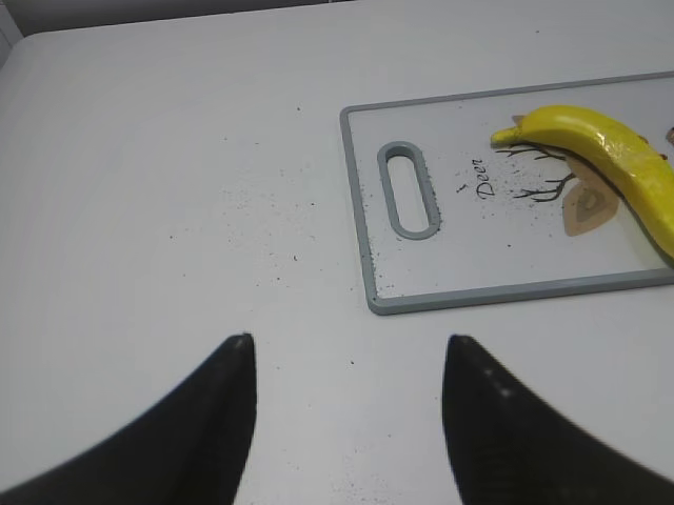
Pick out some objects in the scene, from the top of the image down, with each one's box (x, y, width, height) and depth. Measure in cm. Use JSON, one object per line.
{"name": "white cutting board", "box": [341, 74, 333, 240], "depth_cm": 39.4}
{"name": "yellow banana", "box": [491, 105, 183, 153], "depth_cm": 39.0}

